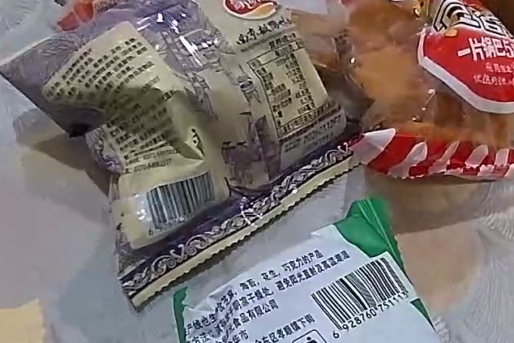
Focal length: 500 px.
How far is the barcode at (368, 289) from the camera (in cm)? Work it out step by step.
Real size ≈ 1.9 cm
Endpoints: (324, 312), (397, 275)
Apparent size = sqrt((397 - 324)^2 + (312 - 275)^2) = 82 px
Distance from the camera = focal length * real size / apparent size = 500 * 1.9 / 82 = 11.6 cm
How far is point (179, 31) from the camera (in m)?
0.151
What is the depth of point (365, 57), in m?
0.188
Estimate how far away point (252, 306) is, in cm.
10.8
